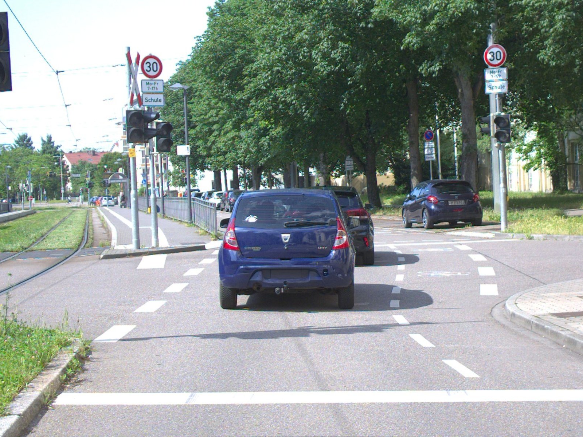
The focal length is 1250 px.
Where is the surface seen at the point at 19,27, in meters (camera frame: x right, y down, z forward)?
(-2.55, -1.78, 11.72)

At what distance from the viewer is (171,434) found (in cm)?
763

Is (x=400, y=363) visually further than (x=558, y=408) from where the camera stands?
Yes

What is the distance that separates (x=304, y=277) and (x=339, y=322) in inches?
52.7

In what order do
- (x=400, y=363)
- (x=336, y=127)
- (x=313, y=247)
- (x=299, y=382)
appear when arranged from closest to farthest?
(x=299, y=382) → (x=400, y=363) → (x=313, y=247) → (x=336, y=127)

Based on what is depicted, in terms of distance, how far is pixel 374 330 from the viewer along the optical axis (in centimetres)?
1322

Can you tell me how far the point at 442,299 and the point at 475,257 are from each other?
709cm

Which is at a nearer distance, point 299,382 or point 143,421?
point 143,421

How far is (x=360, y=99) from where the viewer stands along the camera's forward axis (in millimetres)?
51655

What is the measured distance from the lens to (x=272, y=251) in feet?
49.6

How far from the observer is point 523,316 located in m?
14.3

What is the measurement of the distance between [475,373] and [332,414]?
2.27m

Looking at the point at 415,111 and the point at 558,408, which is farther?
the point at 415,111

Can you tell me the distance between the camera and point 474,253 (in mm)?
24682

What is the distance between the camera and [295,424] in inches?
315

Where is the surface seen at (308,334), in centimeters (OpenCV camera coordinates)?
(17, 118, 1280)

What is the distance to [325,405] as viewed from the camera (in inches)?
342

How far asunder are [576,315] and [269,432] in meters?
6.63

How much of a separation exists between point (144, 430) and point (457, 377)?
10.6 feet

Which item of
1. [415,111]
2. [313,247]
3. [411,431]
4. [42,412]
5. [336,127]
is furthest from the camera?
[336,127]

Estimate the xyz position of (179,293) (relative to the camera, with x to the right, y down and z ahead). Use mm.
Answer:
(-1605, 1070, 17948)

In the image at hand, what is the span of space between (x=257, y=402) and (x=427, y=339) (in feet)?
13.3

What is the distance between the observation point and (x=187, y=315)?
578 inches
